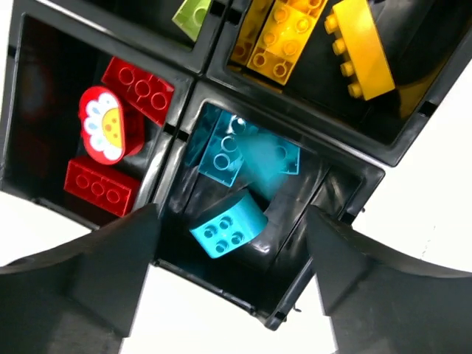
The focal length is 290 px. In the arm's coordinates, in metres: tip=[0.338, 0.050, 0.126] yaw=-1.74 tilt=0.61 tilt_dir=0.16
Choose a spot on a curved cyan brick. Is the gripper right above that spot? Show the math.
Curved cyan brick: at (227, 225)
Spot straight below the gripper: (259, 168)
Error right in the picture ≈ -0.023 m
Error up in the picture ≈ -0.044 m
Picture right, in the arm's axes = (cos(yaw), sin(yaw)) = (cos(-1.74), sin(-1.74)) = (-0.168, -0.986)
Picture up, in the arm's axes = (-sin(yaw), cos(yaw)) = (0.986, -0.168)
Move = error right × picture right + error up × picture up = -0.023 × (-0.168, -0.986) + (-0.044) × (0.986, -0.168) = (-0.040, 0.030) m
Goal = tip + move = (0.338, 0.050) + (-0.040, 0.030) = (0.298, 0.080) m
Length of the move = √((-0.040)² + 0.030²) = 0.050 m
Lined up (within 0.02 m)? 0.050 ≥ 0.02, so no
